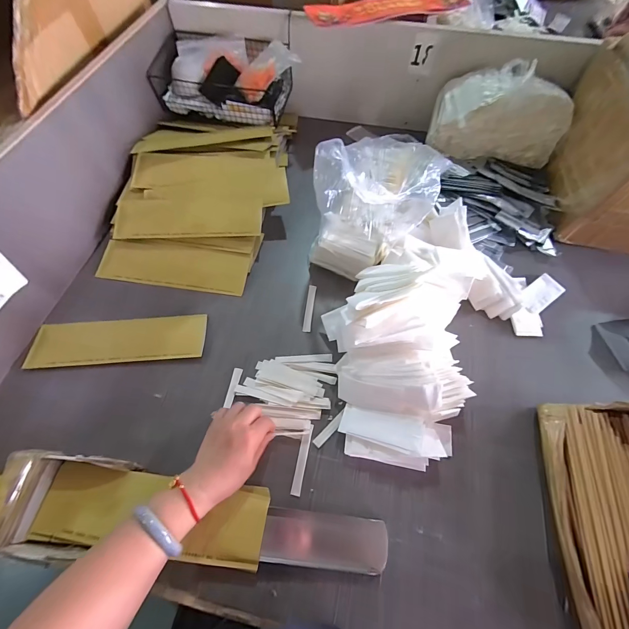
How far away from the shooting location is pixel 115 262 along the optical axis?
0.572 meters

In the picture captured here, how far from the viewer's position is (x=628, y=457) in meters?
0.392

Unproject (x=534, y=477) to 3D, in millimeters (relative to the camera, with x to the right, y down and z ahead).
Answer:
(300, 222, 418)

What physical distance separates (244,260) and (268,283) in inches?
2.40

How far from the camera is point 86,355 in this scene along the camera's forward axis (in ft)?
1.615

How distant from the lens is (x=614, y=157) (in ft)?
1.592

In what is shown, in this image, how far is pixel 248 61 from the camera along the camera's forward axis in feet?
2.114

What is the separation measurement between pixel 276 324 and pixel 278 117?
468 millimetres

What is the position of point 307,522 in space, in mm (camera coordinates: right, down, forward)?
(-16, 471, 696)

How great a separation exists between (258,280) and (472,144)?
1.806 ft

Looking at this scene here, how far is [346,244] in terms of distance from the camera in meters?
0.513

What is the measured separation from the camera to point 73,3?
20.17 inches

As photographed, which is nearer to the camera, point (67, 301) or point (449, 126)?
point (67, 301)

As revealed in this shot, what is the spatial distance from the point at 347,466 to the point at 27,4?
810mm

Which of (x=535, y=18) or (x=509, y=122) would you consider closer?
(x=509, y=122)

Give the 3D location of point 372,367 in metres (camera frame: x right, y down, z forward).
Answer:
(0.078, 0.071, 0.413)

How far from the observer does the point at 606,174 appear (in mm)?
498

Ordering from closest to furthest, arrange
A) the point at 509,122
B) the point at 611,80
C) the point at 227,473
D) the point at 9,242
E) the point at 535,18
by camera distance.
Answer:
the point at 227,473
the point at 9,242
the point at 611,80
the point at 509,122
the point at 535,18

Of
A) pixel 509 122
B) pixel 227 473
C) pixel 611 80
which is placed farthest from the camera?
pixel 509 122

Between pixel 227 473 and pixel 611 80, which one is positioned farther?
pixel 611 80

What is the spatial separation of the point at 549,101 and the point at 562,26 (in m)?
0.857

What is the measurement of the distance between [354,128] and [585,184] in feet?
1.648

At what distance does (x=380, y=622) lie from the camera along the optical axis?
352 millimetres
